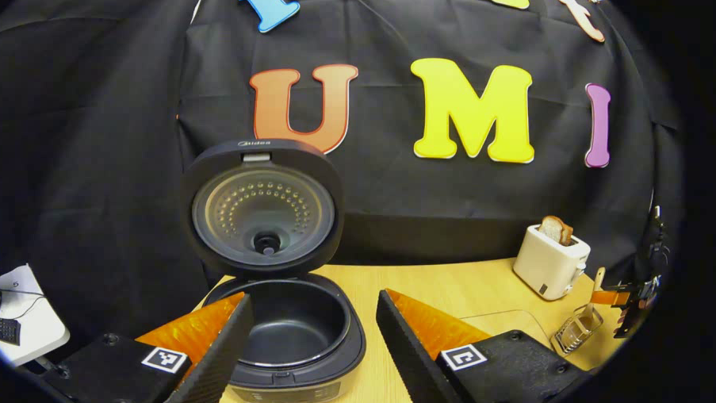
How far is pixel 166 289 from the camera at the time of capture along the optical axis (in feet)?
2.11

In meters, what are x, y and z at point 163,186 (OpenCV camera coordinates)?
(-0.610, -0.048, 0.621)

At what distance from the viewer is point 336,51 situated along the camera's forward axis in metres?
0.58

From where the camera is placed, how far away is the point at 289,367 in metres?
0.20

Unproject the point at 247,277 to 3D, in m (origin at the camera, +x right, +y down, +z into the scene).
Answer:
(-0.175, 0.143, 0.365)

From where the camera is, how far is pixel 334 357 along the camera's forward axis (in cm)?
23.1

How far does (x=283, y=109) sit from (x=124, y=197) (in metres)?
0.57

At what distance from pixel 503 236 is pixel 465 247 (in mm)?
127

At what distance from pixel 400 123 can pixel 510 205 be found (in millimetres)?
388

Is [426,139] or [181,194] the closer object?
[181,194]

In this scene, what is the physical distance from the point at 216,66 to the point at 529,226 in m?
1.11

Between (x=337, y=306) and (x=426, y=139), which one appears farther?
(x=426, y=139)

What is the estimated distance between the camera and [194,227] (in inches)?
11.33

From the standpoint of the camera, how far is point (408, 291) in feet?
1.90

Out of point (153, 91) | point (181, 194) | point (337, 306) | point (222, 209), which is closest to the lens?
point (181, 194)

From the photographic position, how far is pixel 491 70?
1.631 ft

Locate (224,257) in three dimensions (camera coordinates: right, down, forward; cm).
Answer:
(-20.2, 10.1, 34.0)

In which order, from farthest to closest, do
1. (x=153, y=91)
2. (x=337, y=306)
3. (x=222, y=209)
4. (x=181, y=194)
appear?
1. (x=153, y=91)
2. (x=337, y=306)
3. (x=222, y=209)
4. (x=181, y=194)

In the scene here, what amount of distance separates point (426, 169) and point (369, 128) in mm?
183

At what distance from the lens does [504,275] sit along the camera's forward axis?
60.7 cm

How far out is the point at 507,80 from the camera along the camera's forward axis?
0.49 meters

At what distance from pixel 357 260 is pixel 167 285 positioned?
67.0 centimetres
